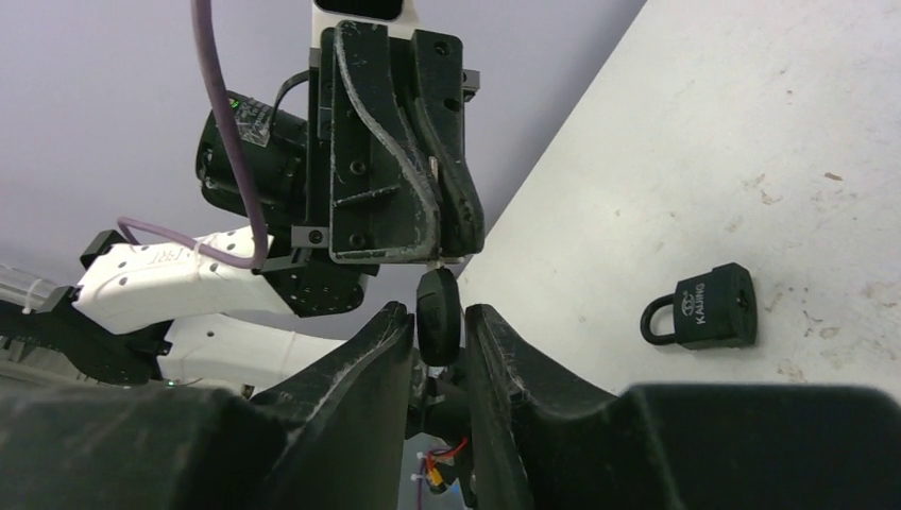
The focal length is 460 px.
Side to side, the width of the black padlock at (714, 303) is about 5.3 centimetres.
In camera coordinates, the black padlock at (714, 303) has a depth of 32.0 centimetres.
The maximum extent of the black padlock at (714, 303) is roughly 8.6 centimetres.
